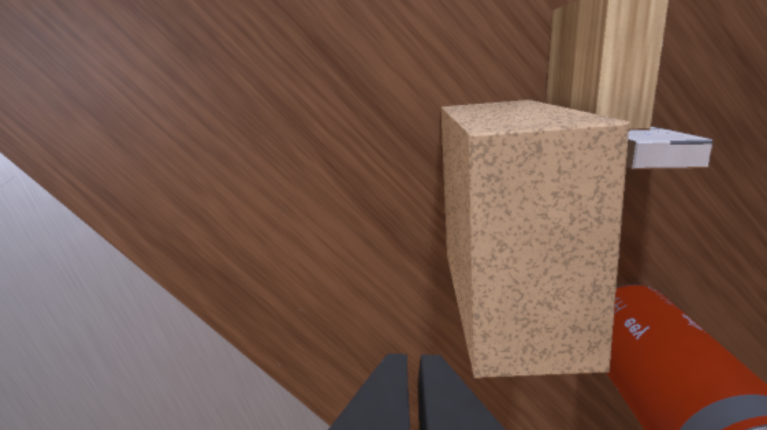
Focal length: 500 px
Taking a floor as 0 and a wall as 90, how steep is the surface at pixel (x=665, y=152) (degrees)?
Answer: About 0 deg.
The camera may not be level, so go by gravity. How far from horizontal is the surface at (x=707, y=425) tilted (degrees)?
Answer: About 90 deg.
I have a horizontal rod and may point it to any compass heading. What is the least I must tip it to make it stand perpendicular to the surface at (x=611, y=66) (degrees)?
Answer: About 89 deg.
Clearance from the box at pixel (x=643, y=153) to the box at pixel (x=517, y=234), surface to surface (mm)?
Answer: About 34 millimetres.
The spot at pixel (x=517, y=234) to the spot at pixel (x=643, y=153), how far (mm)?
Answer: About 102 millimetres.
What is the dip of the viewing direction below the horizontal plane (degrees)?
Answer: About 74 deg.
